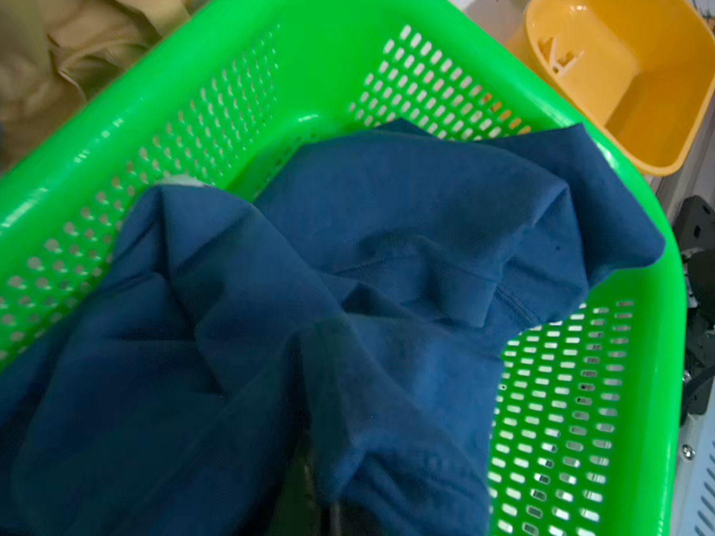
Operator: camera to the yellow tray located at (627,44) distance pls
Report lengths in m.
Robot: Close to 0.435 metres.
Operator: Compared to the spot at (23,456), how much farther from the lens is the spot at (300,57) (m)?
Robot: Just about 0.096 metres.
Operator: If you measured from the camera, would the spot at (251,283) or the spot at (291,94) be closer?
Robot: It looks like the spot at (251,283) is nearer.
